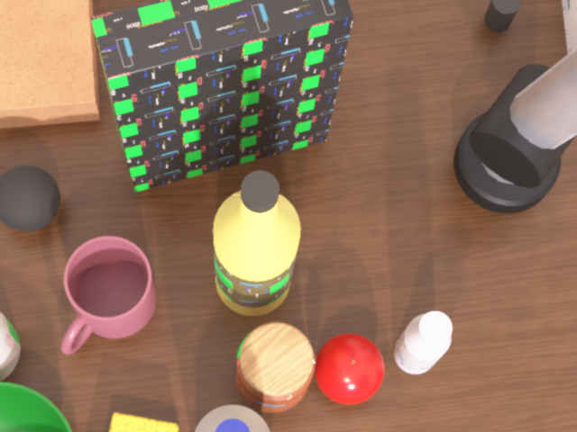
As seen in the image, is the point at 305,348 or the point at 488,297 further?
the point at 488,297

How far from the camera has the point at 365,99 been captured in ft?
4.317

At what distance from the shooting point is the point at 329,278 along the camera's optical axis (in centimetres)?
125.8

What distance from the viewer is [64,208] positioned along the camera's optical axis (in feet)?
4.153

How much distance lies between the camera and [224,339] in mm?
1235

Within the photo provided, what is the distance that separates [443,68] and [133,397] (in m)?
0.478

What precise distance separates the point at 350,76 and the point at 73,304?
1.292ft

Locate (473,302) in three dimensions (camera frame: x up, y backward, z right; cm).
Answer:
(-8.9, -125.7, 18.9)

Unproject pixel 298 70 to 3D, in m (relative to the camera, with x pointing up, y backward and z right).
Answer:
(0.129, -1.091, 0.009)

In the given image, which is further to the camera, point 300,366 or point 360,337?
point 360,337

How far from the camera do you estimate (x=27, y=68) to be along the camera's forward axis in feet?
4.110

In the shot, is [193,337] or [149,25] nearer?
[149,25]

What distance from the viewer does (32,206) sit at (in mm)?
1202

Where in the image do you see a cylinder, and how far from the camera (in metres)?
(500, 14), 1.306 metres

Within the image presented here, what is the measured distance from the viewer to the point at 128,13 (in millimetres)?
1005

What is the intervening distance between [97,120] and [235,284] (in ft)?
0.906

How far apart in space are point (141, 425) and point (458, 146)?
42.8cm

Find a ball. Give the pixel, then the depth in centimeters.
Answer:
(28, 198), 120.0 centimeters

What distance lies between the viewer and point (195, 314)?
1.240m
